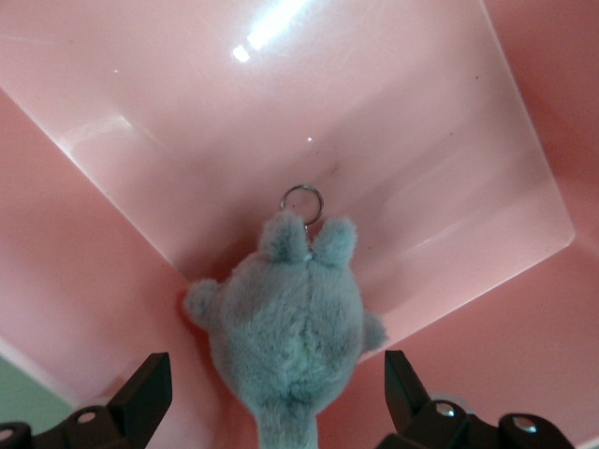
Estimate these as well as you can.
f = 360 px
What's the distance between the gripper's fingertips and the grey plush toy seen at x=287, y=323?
About 0.6 in.
